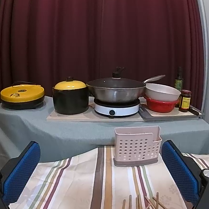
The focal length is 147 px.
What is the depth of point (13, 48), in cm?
104.8
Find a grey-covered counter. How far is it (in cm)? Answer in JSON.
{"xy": [77, 128], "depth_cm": 71.2}
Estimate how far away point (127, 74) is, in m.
1.146
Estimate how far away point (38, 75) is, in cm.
113.2
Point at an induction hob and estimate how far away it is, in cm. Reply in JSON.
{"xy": [116, 109], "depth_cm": 72.3}
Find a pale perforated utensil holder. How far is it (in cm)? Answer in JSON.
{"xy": [137, 146], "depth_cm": 52.8}
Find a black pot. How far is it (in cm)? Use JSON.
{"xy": [71, 96], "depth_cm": 77.9}
